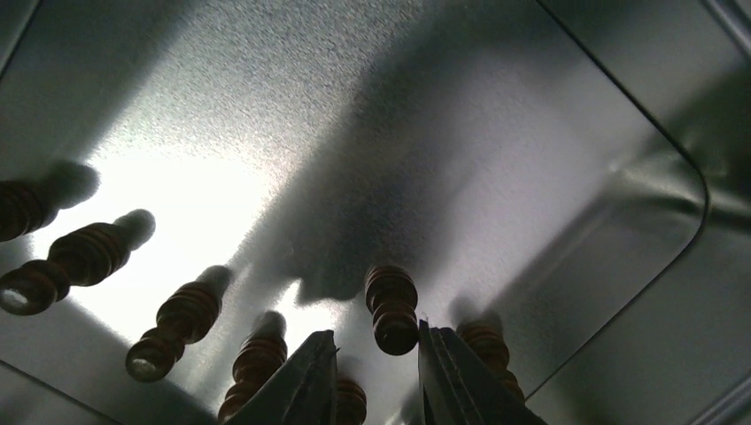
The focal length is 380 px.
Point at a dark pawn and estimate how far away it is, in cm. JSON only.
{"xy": [390, 285], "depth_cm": 11.1}
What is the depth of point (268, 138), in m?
0.104
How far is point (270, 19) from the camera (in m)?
0.096
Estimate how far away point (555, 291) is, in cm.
12.1
